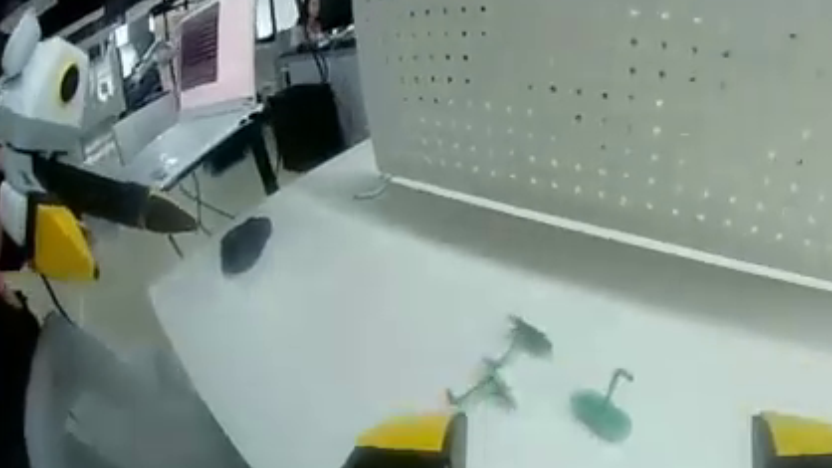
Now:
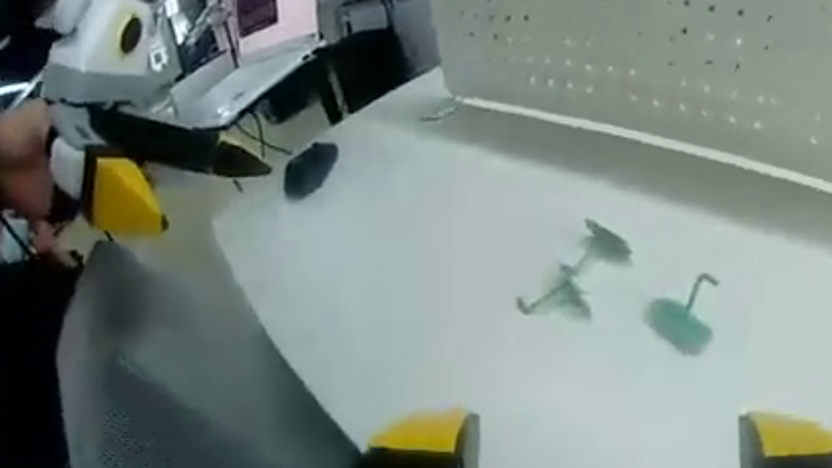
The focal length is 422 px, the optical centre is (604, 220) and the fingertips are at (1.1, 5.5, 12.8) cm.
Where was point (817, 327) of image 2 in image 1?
[734, 409]
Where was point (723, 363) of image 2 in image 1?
[644, 448]
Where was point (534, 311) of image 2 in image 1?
[463, 403]
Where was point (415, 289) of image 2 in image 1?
[348, 378]
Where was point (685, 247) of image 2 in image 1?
[602, 340]
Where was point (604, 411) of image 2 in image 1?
out of view
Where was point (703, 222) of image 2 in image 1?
[620, 312]
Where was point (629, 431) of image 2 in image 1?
out of view
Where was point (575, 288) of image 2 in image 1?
[501, 381]
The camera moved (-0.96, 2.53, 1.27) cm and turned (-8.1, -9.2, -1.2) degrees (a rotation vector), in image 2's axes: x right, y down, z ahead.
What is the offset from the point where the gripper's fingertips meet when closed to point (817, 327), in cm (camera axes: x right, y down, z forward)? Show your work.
Same point in image 1: (734, 409)
Lens distortion: too large to triangulate
Depth by eye ~ 25.2 cm
Right of the camera ~ 14.3 cm
Down from the camera ~ 7.2 cm
From the fingertips = (right, down, depth) - fingertips = (14.3, 7.2, 25.2) - (1.1, 5.5, 12.8) = (13.2, 1.7, 12.4) cm
Would closing now pinch that exact spot? no
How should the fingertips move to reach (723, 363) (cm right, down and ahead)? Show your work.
Same point in image 1: (644, 448)
Lens distortion: too large to triangulate
Depth by eye ~ 24.0 cm
Right of the camera ~ 7.3 cm
Down from the camera ~ 8.8 cm
From the fingertips = (right, down, depth) - fingertips = (7.3, 8.8, 24.0) - (1.1, 5.5, 12.8) = (6.2, 3.3, 11.2) cm
Would closing now pinch that exact spot? no
